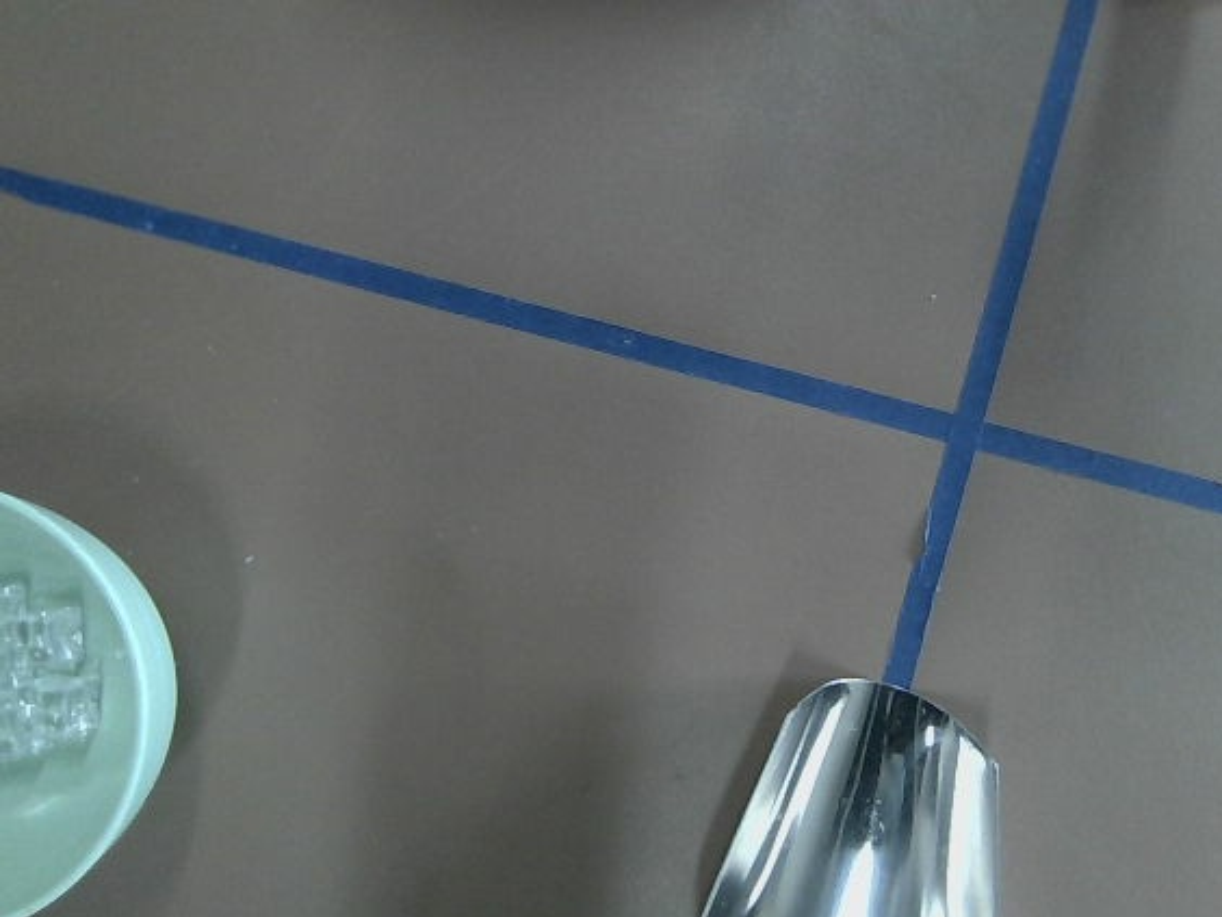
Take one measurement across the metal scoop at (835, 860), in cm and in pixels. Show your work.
Actual size ≈ 8.8 cm
Opposite edges: (726, 860), (995, 860)
Size in pixels = 995 - 726 = 269 px
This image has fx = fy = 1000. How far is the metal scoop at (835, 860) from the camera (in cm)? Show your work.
Distance from the camera = focal length · actual size / size in pixels = 1000 · 8.8 / 269 = 32.7 cm
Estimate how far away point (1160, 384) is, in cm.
33.8
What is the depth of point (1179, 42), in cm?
33.8
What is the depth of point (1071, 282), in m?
0.338
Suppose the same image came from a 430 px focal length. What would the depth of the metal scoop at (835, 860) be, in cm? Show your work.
Distance from the camera = focal length · actual size / size in pixels = 430 · 8.8 / 269 = 14.1 cm
